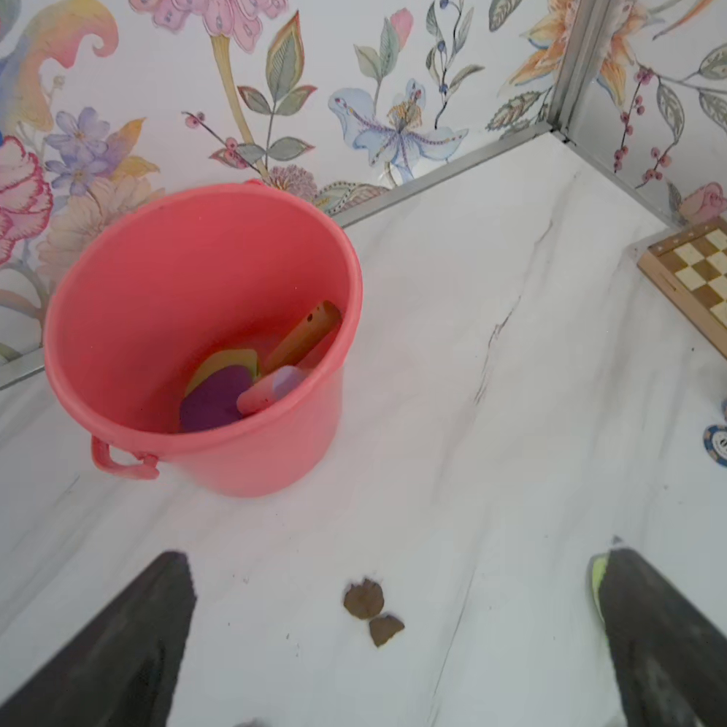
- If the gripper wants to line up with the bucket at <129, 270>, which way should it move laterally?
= left
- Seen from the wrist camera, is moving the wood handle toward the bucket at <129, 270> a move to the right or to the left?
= left
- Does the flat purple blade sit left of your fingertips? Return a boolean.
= True
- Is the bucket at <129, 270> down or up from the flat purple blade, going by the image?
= up
